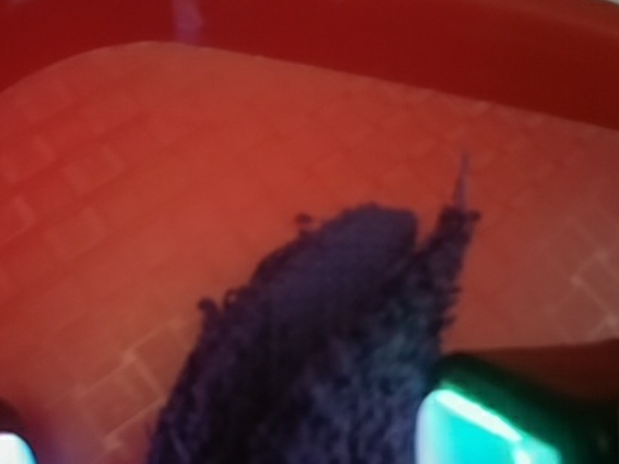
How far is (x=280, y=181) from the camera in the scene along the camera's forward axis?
84 millimetres

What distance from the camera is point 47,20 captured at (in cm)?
7.9

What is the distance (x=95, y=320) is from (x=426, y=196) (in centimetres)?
5.8

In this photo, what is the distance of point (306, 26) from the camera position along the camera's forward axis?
8.8cm

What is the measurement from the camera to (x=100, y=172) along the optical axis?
77 millimetres

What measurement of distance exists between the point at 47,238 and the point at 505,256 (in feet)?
0.246

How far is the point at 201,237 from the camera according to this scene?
77 mm

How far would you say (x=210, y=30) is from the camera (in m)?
0.088

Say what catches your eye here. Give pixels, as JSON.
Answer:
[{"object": "rag", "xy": [329, 368]}]

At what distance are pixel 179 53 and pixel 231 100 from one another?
0.013 metres

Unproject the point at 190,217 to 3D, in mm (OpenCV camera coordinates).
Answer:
(-19, -2, 78)

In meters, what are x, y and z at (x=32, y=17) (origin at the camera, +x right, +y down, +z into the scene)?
(-0.046, -0.036, 0.077)

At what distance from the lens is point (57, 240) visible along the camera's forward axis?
0.071 m

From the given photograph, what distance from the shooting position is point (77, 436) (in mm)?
62

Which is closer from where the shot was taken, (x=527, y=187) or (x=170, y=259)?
(x=170, y=259)

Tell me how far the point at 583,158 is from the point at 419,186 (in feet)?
0.117
